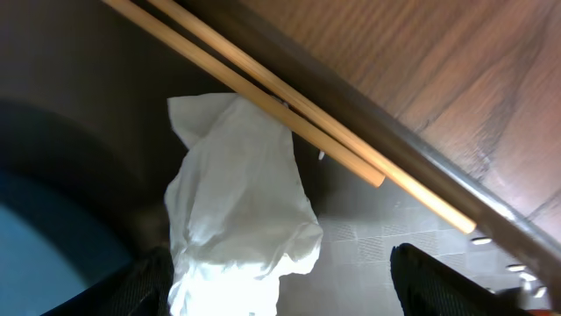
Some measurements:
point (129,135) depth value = 143 millimetres.
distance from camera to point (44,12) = 137 millimetres.
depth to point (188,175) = 126 millimetres.
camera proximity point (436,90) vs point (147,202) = Point (436,90).
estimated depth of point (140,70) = 137 millimetres.
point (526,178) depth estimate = 126 millimetres.
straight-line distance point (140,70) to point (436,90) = 137 millimetres.
